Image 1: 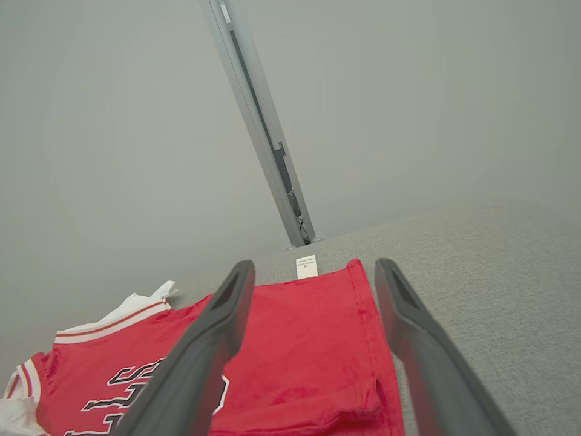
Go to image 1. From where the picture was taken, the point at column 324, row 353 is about 25.5 cm away.
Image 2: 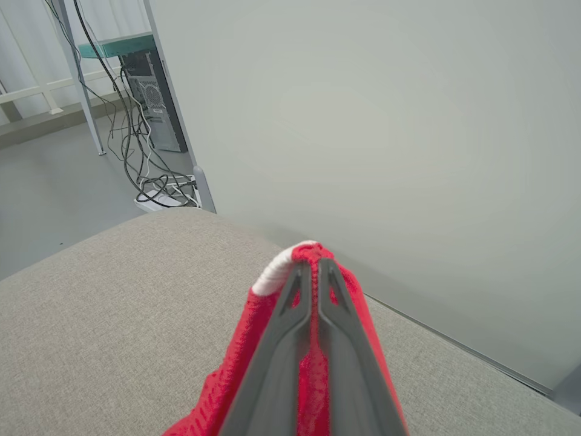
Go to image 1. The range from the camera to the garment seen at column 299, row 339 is 27.9 cm.
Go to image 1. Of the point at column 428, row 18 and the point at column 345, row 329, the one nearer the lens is the point at column 345, row 329.
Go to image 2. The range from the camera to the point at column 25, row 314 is 32.3 cm.
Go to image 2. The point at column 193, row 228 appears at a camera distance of 43.9 cm.
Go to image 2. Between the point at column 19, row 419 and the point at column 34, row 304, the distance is 13.6 cm.
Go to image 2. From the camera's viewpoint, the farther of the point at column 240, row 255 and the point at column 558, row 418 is the point at column 240, row 255.
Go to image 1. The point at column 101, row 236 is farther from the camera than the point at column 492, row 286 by 54.6 cm.
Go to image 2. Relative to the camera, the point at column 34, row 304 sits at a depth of 33.3 cm.
